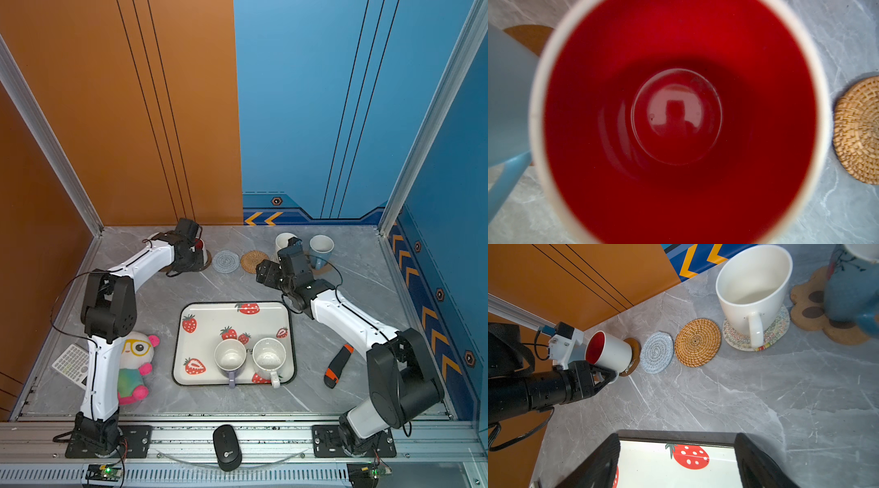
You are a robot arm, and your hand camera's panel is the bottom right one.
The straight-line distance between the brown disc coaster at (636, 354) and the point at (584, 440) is 0.27m.
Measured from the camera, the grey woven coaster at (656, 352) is 0.35m away.
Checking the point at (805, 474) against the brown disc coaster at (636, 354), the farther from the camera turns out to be the brown disc coaster at (636, 354).
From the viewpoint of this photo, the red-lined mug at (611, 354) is 0.32m away.
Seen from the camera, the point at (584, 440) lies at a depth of 0.39m.
